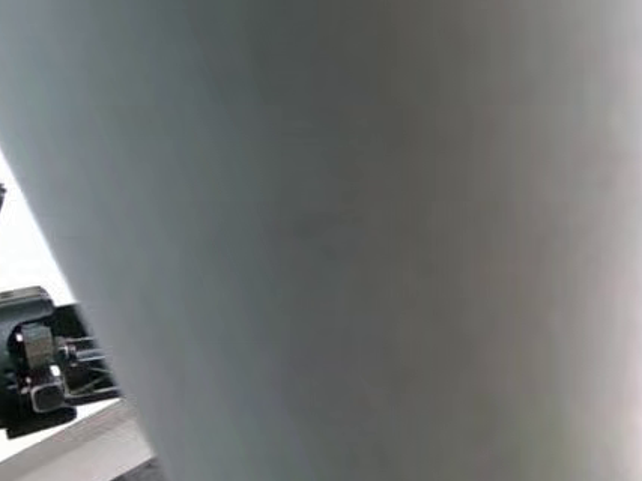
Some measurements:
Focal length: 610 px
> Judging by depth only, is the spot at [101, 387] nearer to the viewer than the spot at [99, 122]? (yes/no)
No
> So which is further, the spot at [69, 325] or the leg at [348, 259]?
The spot at [69, 325]
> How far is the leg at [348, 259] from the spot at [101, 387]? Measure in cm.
23.1 centimeters
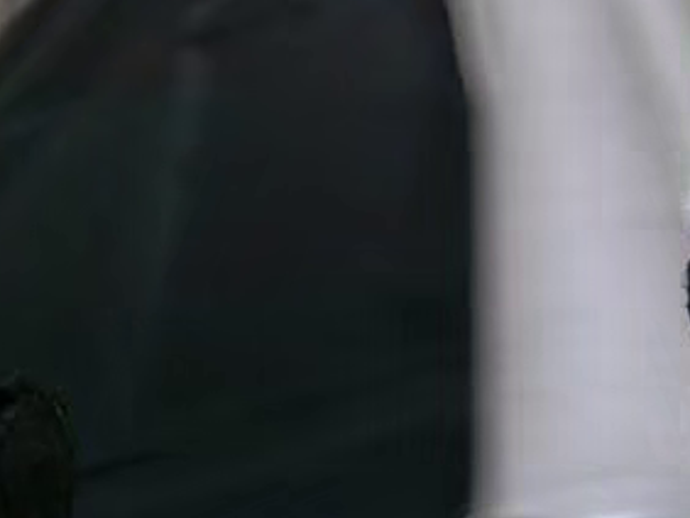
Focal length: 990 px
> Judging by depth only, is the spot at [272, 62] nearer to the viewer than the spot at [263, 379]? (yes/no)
No
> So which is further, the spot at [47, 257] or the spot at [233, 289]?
The spot at [47, 257]
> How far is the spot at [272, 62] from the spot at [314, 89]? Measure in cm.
3.1 centimeters
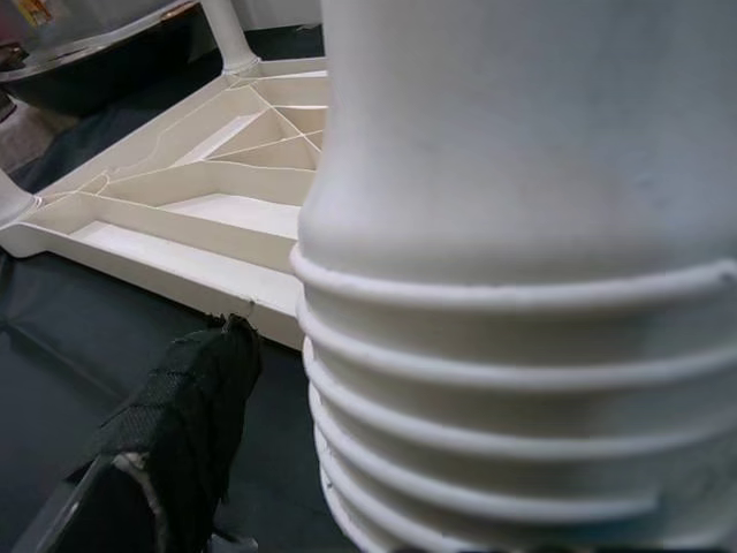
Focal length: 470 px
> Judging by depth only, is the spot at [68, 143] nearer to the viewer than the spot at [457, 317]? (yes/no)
No
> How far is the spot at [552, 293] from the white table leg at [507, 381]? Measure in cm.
1.4 centimeters
